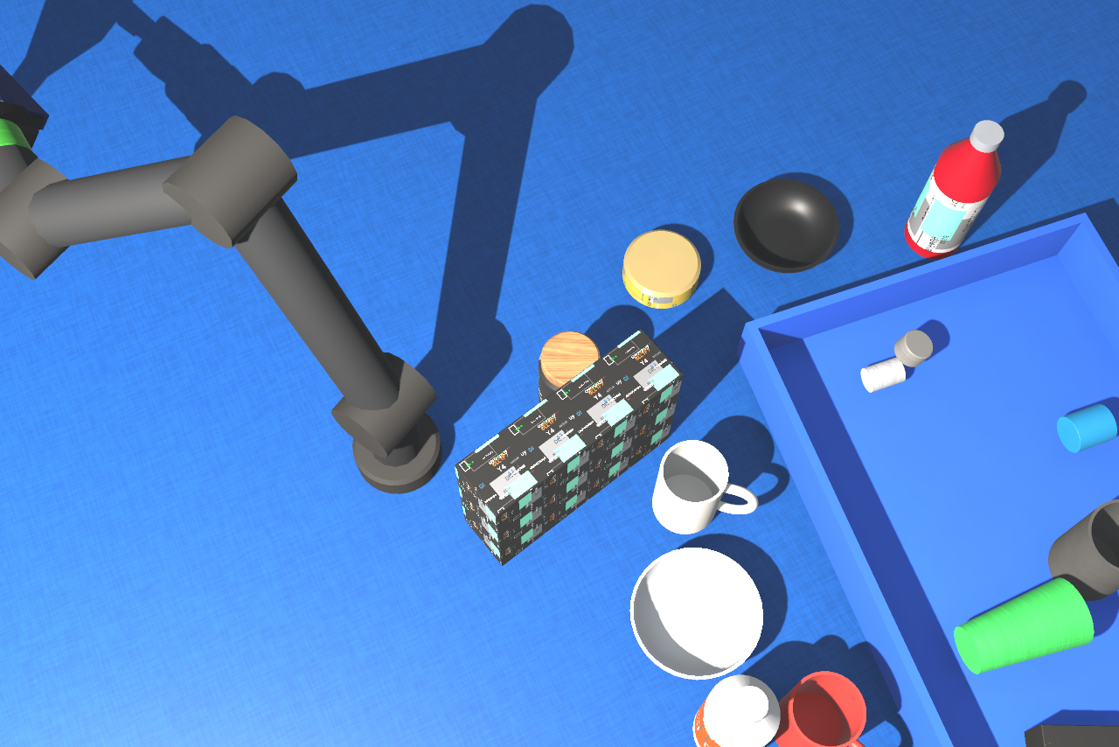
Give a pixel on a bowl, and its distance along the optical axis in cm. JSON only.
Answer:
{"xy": [696, 613], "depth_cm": 125.8}

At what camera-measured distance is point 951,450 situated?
1332mm

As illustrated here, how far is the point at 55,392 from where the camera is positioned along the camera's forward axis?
4.436ft

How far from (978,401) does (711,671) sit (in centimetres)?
42.3

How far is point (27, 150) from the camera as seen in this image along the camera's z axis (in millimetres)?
1080

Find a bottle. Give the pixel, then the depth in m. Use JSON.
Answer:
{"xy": [737, 715], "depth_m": 1.073}

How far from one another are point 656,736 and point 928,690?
0.888 ft

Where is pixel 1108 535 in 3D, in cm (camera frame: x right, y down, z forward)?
(55.4, 16.4, 127.6)

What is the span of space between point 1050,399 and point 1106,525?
0.158 metres

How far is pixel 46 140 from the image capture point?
58.33 inches

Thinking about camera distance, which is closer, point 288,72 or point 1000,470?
point 1000,470

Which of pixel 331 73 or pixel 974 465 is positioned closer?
pixel 974 465

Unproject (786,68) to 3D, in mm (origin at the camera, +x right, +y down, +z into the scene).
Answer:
(275, -370, 1534)

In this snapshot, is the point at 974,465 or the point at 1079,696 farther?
the point at 974,465

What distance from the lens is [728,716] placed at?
1094mm

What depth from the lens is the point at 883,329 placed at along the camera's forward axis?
1.389 metres

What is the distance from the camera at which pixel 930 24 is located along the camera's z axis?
1.563 metres

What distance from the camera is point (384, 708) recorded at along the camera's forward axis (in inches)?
48.09

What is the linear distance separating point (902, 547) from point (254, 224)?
72.7 cm
